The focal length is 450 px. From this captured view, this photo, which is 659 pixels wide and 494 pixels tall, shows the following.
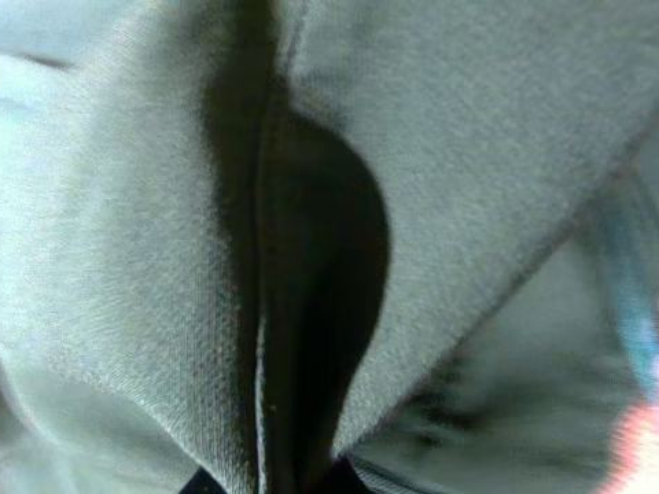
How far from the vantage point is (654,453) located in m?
0.115

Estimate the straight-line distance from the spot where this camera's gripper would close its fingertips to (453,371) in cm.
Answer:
6.0

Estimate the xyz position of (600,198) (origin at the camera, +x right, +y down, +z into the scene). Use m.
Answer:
(0.065, -0.012, 0.114)

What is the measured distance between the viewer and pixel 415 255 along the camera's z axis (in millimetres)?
129

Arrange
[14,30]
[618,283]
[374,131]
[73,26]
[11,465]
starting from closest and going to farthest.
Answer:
[618,283] → [374,131] → [73,26] → [14,30] → [11,465]

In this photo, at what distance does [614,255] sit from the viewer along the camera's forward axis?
11.5cm

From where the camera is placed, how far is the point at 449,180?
0.416ft

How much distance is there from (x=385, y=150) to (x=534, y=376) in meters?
0.076

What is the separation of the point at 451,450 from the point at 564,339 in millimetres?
47

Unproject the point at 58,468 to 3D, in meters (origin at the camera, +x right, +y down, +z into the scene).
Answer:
(-0.160, 0.131, 0.246)

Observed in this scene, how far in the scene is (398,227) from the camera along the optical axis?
0.132 m

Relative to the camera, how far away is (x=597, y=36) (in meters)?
0.110

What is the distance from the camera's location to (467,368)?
0.432ft

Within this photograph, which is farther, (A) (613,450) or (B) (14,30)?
(B) (14,30)

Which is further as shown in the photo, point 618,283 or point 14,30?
point 14,30

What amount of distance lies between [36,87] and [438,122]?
21.3 centimetres

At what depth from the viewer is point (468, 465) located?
136 mm

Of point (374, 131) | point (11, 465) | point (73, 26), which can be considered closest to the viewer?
point (374, 131)

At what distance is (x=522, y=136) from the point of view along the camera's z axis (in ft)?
0.390

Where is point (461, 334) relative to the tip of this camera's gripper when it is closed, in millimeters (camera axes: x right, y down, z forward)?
(46, -10, 33)

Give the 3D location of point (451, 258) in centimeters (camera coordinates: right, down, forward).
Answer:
(3.3, 0.3, 12.5)

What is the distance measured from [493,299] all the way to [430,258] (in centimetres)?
2.0

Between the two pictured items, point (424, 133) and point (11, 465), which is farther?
point (11, 465)

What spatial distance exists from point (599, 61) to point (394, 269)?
7.0 cm

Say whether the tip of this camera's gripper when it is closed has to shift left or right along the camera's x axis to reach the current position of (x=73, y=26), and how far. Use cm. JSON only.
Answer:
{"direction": "left", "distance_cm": 11.1}

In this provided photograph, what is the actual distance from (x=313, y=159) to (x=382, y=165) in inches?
0.88

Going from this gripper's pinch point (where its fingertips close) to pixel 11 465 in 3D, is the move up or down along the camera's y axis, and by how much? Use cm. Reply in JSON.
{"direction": "down", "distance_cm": 10.9}
